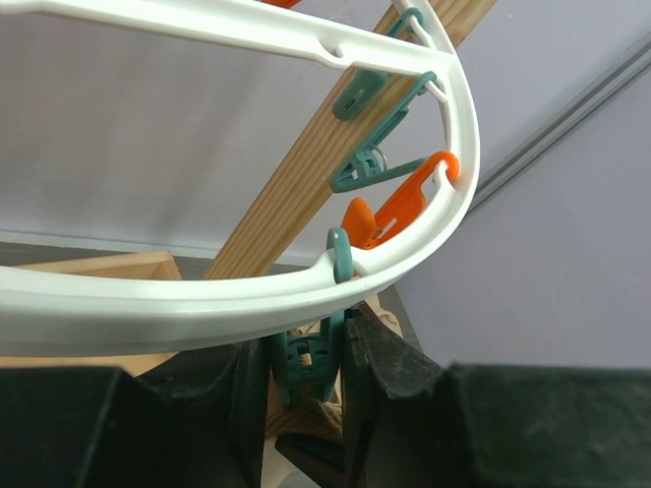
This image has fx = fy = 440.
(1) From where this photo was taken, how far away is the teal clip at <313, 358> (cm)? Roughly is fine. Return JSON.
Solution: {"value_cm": 12}
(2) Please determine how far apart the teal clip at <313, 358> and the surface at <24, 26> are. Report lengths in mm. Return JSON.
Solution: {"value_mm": 397}
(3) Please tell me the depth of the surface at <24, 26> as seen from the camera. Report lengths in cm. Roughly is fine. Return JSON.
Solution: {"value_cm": 35}
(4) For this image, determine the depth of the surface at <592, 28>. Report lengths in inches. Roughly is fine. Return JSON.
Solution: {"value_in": 23}
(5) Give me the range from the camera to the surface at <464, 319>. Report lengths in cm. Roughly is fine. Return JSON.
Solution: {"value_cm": 78}
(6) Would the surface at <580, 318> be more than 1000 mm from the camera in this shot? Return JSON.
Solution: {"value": false}
